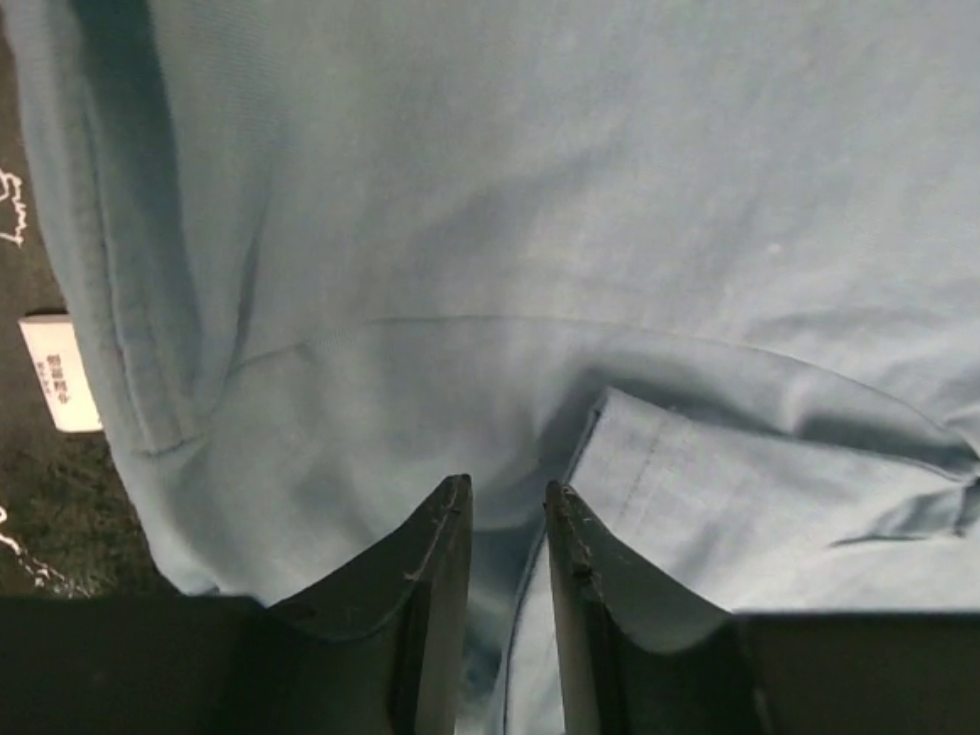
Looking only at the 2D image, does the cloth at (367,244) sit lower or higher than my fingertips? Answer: higher
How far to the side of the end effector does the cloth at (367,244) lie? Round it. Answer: 3cm left
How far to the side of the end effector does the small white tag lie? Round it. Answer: 10cm left
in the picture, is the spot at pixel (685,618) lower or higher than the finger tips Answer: lower
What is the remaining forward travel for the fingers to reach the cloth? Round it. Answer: 3cm
